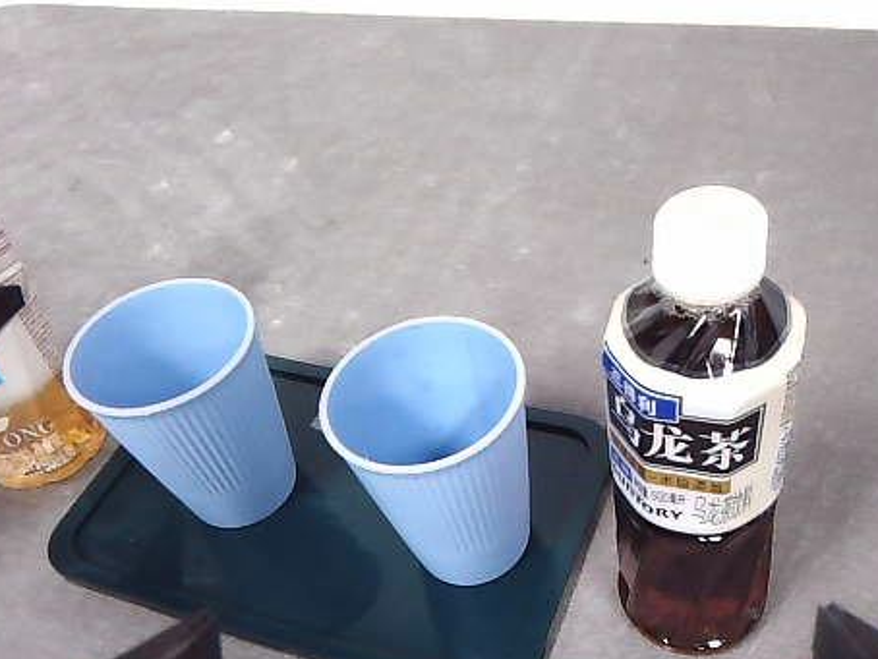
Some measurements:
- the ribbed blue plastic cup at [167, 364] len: 4.6 in
